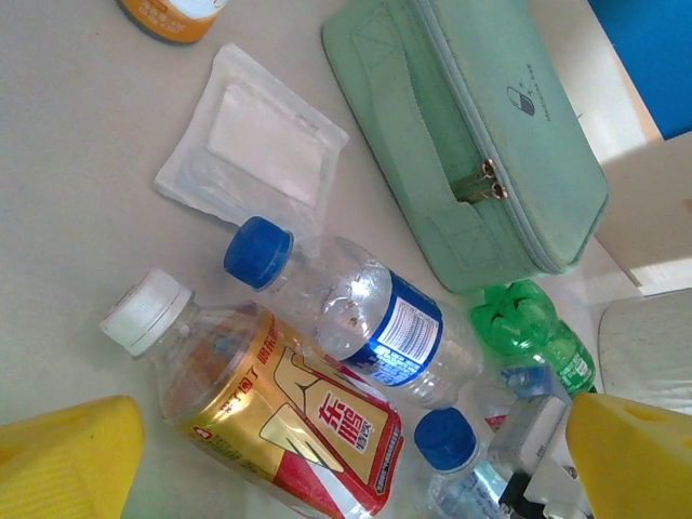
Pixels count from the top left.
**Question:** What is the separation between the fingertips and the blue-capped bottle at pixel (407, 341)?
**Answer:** 12.3 cm

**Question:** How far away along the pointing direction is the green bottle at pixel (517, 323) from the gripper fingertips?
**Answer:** 20.1 cm

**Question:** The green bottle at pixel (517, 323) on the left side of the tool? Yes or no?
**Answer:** no

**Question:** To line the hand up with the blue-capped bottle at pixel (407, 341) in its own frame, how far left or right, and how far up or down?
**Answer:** right 2.8 cm, down 5.7 cm

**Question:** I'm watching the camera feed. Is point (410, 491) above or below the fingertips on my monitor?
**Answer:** below

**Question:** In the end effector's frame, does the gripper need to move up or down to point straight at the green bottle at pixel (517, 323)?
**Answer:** down

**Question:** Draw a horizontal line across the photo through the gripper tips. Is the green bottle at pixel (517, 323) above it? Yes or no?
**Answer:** yes

